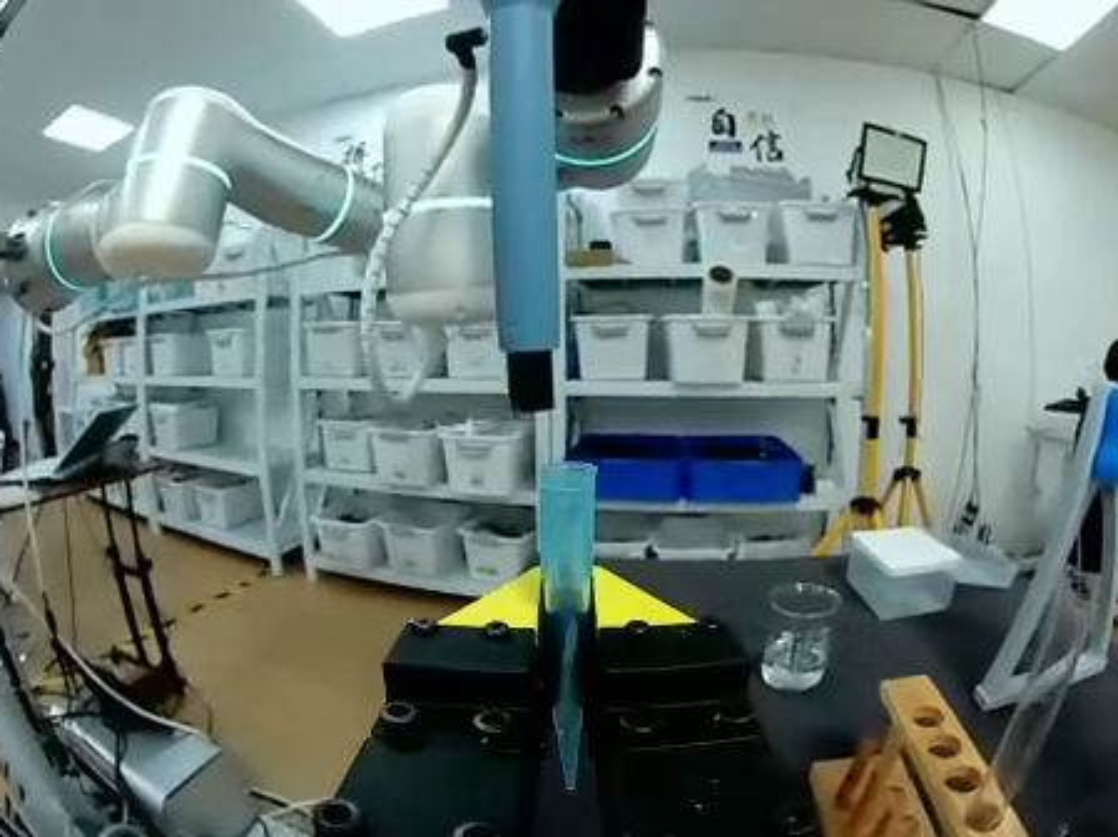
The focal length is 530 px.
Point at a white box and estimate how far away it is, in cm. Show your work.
Position in the image: (613, 342)
Edge pixels: (578, 347), (648, 347)
Apparent span = 648 - 578 = 70 px
True span ≈ 25.2 cm
Distance = focal length * true span / apparent span = 530 * 25.2 / 70 = 190.8 cm
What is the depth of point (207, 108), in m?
0.365
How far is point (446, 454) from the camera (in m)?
1.899
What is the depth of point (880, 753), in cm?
26.3
